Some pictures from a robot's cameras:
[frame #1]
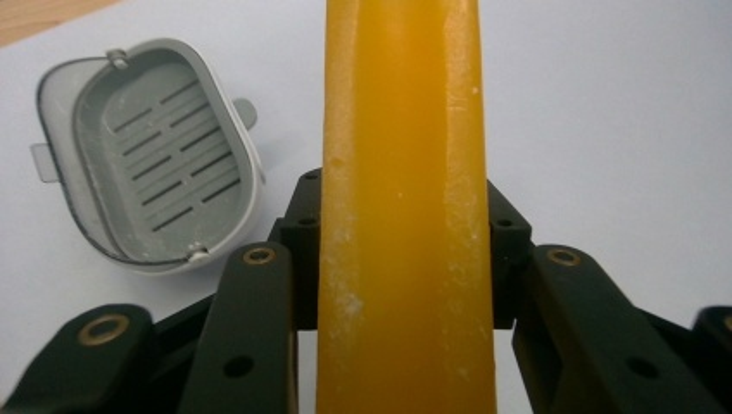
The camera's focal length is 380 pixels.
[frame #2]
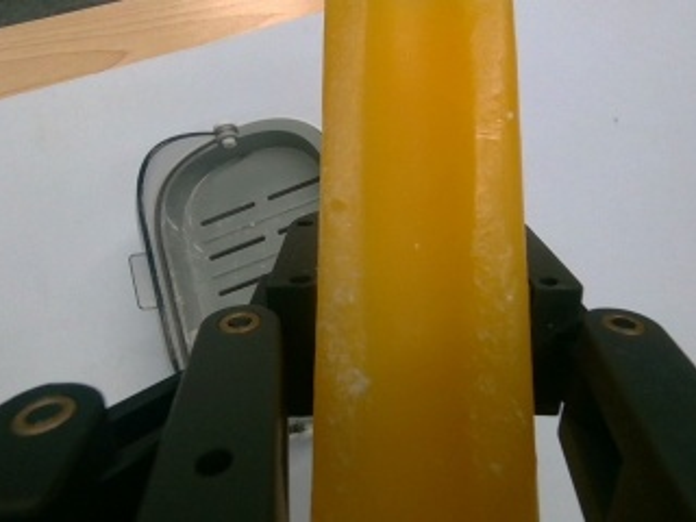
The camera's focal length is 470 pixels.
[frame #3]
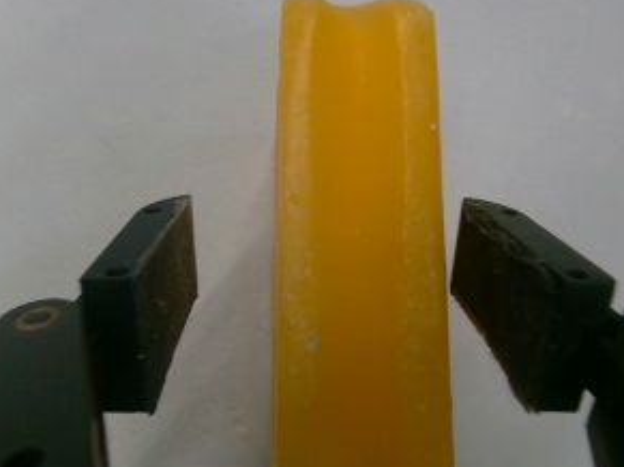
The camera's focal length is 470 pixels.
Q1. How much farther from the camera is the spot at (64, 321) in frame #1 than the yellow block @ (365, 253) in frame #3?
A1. 124 millimetres

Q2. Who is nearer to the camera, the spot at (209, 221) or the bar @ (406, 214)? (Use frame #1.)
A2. The bar @ (406, 214)

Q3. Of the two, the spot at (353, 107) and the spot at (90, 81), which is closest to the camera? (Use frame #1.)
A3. The spot at (353, 107)

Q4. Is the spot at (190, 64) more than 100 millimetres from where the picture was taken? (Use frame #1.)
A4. Yes

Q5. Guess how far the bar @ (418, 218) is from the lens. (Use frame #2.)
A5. 74 millimetres

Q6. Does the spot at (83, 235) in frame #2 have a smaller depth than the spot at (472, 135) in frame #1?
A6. No

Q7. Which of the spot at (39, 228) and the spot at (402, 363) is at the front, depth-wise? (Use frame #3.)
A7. The spot at (402, 363)

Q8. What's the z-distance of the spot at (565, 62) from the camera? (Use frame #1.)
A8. 287 millimetres

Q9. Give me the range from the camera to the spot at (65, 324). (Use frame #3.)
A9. 69 millimetres

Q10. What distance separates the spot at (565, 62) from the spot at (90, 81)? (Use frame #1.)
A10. 319 millimetres

